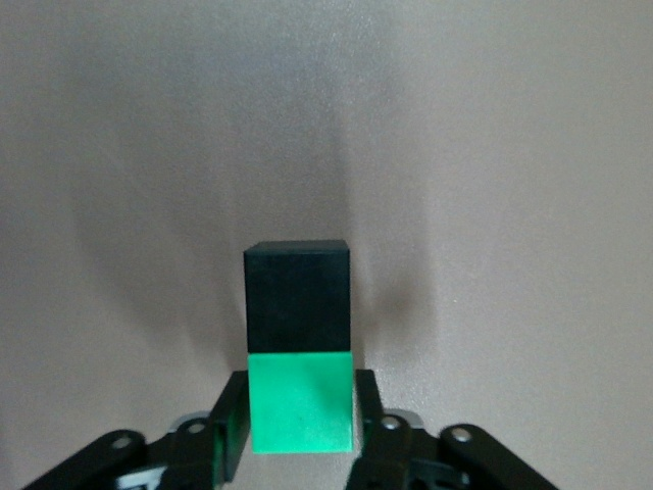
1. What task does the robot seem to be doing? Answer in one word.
Stacking
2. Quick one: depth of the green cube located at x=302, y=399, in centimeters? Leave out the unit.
13.1
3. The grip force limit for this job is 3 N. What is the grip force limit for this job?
The grip force limit is 3 N.
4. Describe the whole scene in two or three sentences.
A black cube and a bright green cube are touching, with the green one between two dark gripper fingers. Behind them is a plain greyish surface with soft shadows. Nothing else is lying on it.
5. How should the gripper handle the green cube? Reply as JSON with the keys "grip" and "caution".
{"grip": "hold it by two opposite flat sides", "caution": "move slowly so it does not knock its neighbour"}
